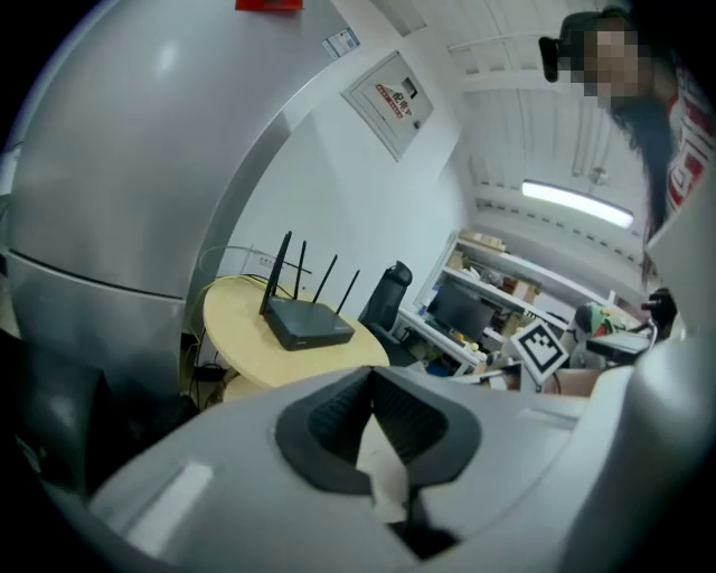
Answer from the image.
Operator: is point (393, 167) more distant from the lens than point (413, 293)
(Y/N)
Robot: N.
Operator: So which is further, point (361, 232) or point (397, 413)? Answer in a sentence.
Robot: My answer is point (361, 232).
Operator: Say the depth of point (316, 256). Tell me briefly.
Robot: Depth: 77.4 centimeters.
Operator: How much distance lies between point (397, 413) and point (441, 347), point to point? Tell me briefly.
Robot: About 137.6 centimeters, straight-line.
Operator: How far from point (393, 167) is point (413, 293)? Tell me briefly.
Robot: About 138.5 centimeters.
Operator: Find which of point (247, 307) and point (441, 347) lies farther from the camera. Answer in a sentence.
Robot: That's point (441, 347).
